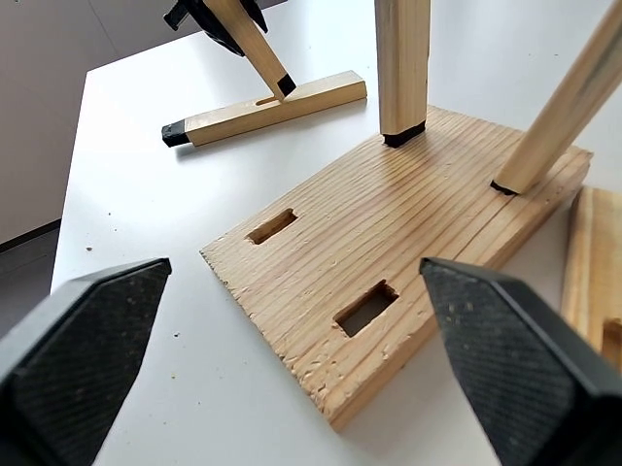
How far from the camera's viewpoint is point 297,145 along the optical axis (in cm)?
30.2

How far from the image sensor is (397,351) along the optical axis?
0.136 metres

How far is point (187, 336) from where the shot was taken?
18.6cm

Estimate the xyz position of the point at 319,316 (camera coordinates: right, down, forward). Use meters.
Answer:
(0.007, 0.035, 0.153)

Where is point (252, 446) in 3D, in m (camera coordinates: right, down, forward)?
(-0.026, 0.095, 0.142)

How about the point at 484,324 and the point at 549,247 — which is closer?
the point at 484,324

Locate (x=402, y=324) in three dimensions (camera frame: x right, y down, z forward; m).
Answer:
(0.046, 0.036, 0.142)

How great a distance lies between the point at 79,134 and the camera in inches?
17.05

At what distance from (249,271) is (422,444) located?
124mm

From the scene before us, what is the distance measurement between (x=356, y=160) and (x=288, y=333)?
0.472 feet

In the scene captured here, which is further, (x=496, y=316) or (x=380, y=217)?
(x=380, y=217)

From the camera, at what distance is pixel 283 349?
146mm

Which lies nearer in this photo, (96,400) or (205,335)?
(96,400)

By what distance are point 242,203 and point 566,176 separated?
0.229 metres

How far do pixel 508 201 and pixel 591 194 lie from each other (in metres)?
0.048

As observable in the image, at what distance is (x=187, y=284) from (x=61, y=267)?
127 millimetres

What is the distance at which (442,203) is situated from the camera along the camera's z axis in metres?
0.183

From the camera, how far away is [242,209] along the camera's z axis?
10.05 inches

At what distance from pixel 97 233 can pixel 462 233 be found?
0.298 metres

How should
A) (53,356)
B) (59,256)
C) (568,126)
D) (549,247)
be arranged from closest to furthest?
(53,356)
(568,126)
(549,247)
(59,256)

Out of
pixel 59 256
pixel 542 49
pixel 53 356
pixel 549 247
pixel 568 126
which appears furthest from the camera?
pixel 542 49

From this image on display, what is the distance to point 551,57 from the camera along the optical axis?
31.4 cm

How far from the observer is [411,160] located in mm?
215
